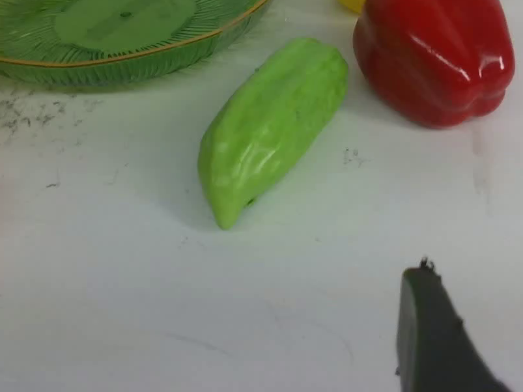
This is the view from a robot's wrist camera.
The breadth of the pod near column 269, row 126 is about 4.5 cm.
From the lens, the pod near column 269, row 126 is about 27.6 cm away.
